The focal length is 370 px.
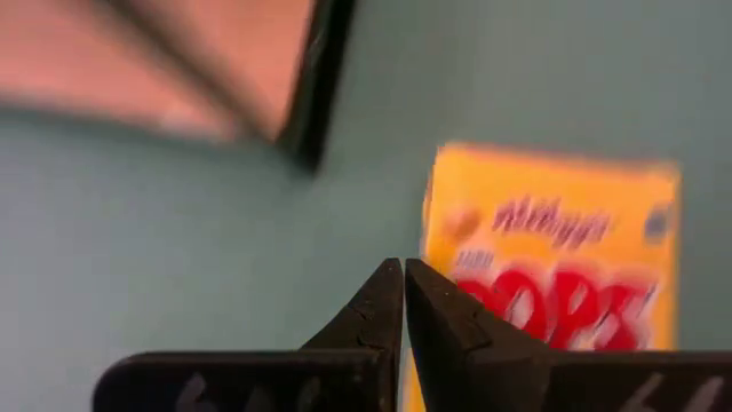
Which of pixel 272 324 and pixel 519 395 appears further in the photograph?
pixel 272 324

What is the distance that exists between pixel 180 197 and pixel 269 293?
0.057 m

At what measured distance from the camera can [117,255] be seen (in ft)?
0.503

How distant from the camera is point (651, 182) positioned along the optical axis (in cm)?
10.5

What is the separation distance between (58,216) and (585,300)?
201 mm

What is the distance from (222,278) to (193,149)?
57 millimetres

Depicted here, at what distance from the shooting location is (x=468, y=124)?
0.154 metres

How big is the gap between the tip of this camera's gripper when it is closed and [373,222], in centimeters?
4.3

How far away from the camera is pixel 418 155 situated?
15.3 cm

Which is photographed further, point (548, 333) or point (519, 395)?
point (548, 333)

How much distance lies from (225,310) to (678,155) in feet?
0.619

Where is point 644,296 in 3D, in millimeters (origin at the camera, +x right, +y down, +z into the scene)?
(75, 24, 100)

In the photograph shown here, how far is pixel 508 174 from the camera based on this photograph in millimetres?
107

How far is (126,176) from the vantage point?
0.159 meters

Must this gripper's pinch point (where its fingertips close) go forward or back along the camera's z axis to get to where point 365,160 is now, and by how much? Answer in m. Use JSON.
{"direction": "forward", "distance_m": 0.045}

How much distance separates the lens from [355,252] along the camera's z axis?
148 millimetres

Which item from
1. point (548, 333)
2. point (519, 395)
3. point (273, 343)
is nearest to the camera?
point (519, 395)

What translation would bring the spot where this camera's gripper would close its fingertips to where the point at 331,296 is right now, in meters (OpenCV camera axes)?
(-0.025, 0.015, 0.037)

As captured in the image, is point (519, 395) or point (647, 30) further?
point (647, 30)

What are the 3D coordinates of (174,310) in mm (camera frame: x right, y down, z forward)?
(-79, 41, 148)

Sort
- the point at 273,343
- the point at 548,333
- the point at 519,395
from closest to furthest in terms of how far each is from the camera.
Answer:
the point at 519,395 < the point at 548,333 < the point at 273,343

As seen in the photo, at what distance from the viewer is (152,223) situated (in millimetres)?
156

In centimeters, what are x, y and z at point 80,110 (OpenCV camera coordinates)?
(-12.8, -4.4, 16.3)

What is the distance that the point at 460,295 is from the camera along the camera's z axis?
0.261 feet

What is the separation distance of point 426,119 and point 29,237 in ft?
0.574

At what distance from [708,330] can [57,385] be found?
249 mm

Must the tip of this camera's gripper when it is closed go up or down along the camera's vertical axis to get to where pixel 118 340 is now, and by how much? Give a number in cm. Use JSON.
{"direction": "down", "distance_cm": 3.4}
